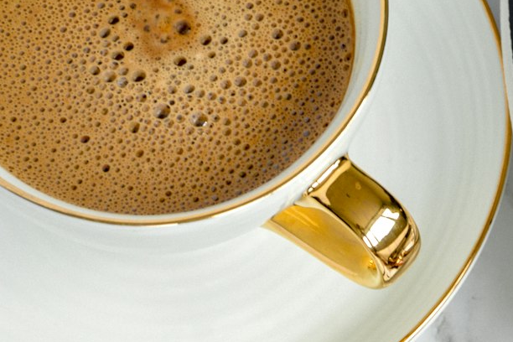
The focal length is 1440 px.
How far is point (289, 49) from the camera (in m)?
0.37
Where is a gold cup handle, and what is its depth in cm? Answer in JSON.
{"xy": [351, 225], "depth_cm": 34.2}
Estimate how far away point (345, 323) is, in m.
0.38
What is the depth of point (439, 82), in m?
0.40
